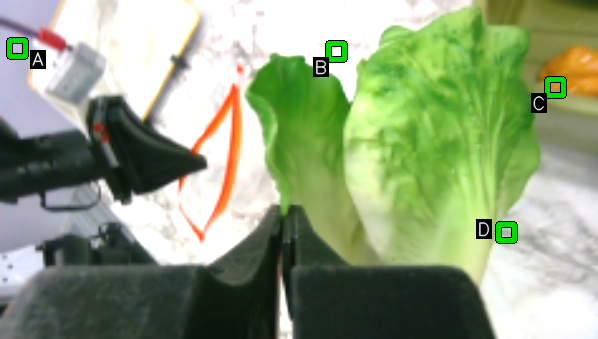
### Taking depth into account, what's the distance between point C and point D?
approximately 14.5 cm

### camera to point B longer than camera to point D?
yes

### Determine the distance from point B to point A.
approximately 59.2 cm

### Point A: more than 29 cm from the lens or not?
yes

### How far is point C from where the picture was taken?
approximately 27.8 cm

